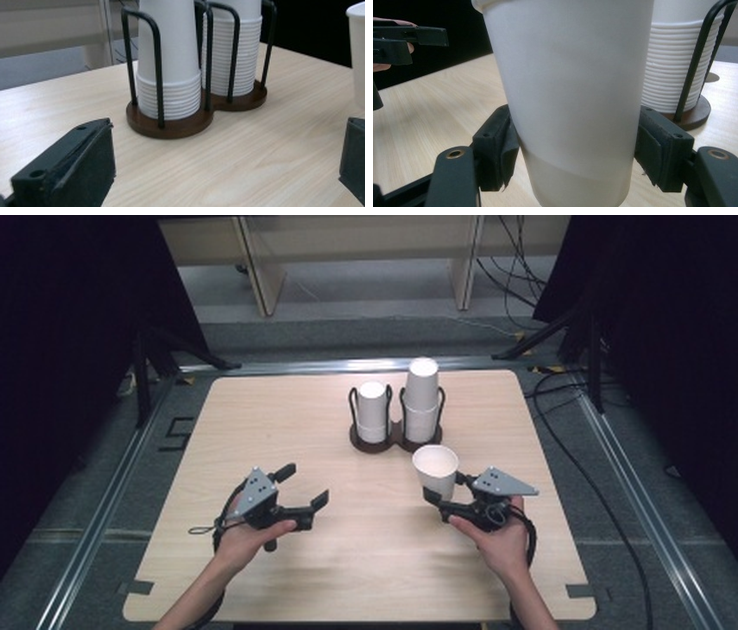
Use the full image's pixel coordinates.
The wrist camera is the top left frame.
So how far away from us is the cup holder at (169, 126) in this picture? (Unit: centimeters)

Looks like 29.1 centimeters.

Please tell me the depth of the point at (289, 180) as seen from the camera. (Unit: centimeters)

I'd say 23.1 centimeters.

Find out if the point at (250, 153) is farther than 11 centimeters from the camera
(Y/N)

Y

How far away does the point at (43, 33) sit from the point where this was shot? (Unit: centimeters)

The depth is 154.1 centimeters.

